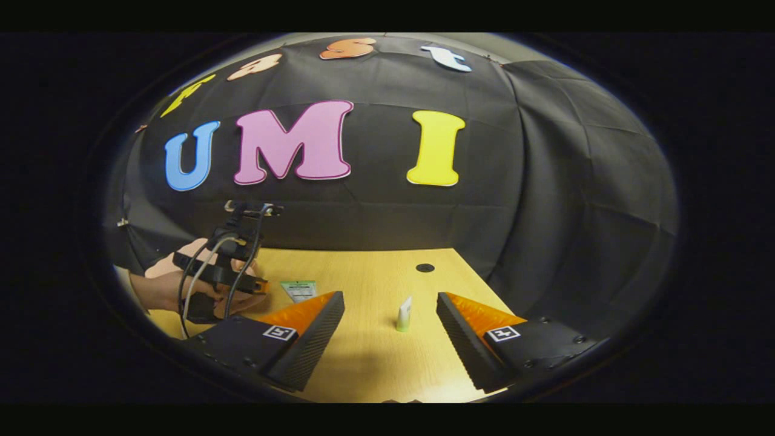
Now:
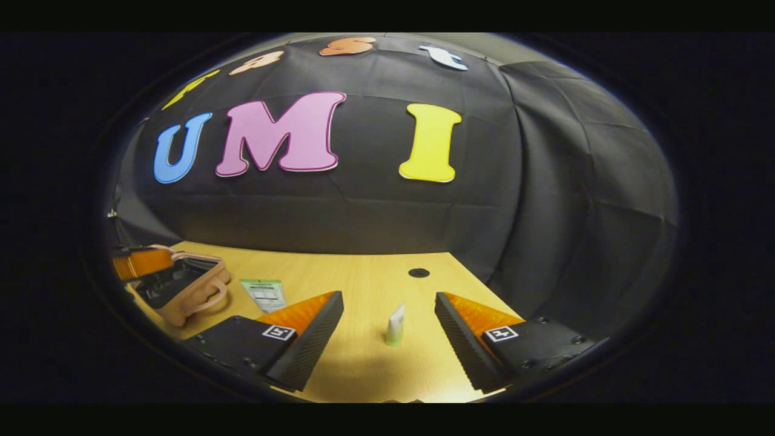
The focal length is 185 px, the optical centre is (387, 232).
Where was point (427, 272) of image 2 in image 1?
[433, 267]
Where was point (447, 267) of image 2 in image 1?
[451, 262]
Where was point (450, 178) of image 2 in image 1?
[454, 182]
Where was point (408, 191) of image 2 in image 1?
[415, 195]
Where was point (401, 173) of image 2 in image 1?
[408, 179]
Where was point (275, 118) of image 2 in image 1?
[286, 129]
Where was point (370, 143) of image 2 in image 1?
[379, 152]
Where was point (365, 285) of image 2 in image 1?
[377, 278]
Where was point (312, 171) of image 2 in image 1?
[327, 179]
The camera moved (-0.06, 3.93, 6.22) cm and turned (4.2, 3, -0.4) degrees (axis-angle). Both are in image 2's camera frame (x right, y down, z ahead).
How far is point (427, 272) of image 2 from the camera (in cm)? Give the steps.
Same point in image 1: (433, 267)
Lens distortion: small
With the camera's turn undone = (433, 267) rotated by (-4.2, -3, 0.4) degrees = (423, 281)
Parallax in y = 281 - 272 = 9 px, too small to triangulate
Depth ≈ 48.2 cm
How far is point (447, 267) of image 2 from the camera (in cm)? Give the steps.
Same point in image 1: (451, 262)
Lens distortion: small
With the camera's turn undone = (451, 262) rotated by (-4.2, -3, 0.4) degrees = (441, 276)
Parallax in y = 276 - 267 = 9 px, too small to triangulate
Depth ≈ 51.7 cm
